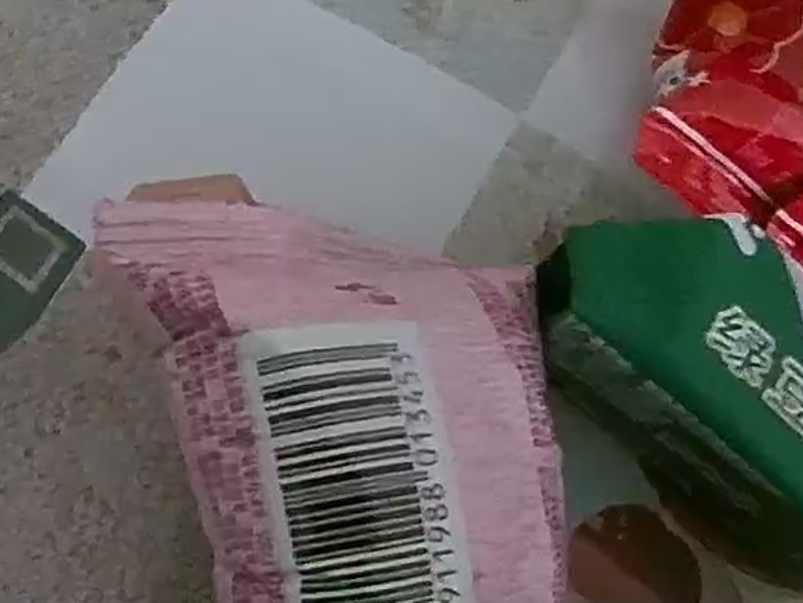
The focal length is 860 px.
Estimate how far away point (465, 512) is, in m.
0.096
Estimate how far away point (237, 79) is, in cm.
14.2
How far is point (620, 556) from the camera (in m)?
0.132
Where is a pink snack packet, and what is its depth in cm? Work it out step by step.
Location: (358, 399)
Endpoints: (217, 593), (564, 530)
Span in the image = √((564 - 217)² + (593 - 530)²) = 353 px
True span ≈ 4.1 cm
Distance from the camera = focal length × true span / span in the image = 860 × 4.1 / 353 = 10.0 cm
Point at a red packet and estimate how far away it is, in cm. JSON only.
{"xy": [793, 115], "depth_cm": 10.4}
